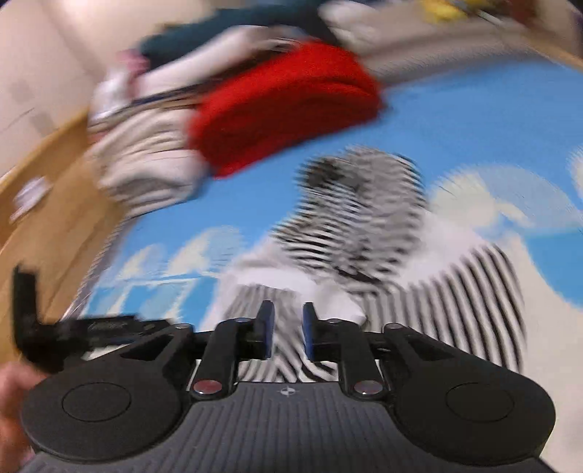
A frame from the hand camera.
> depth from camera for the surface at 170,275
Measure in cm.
63.2 centimeters
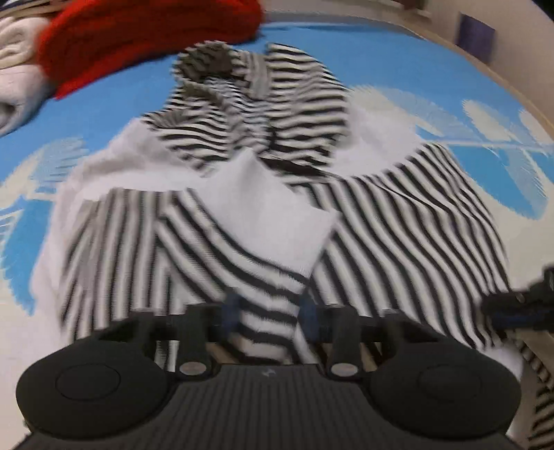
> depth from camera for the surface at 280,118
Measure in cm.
27.3 centimeters
